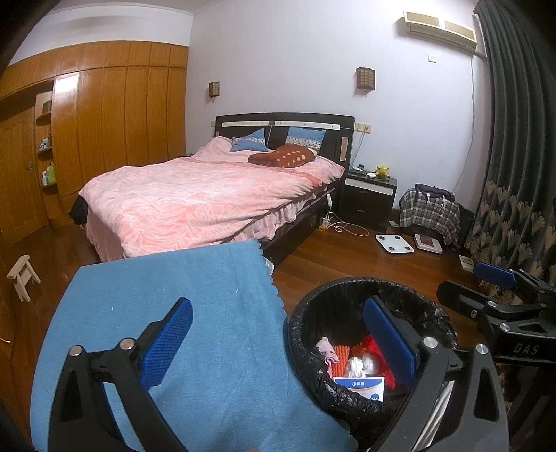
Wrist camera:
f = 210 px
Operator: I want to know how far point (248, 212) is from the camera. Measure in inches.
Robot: 38.5
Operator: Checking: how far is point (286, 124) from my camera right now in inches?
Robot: 86.2
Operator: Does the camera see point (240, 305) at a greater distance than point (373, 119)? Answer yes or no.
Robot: No
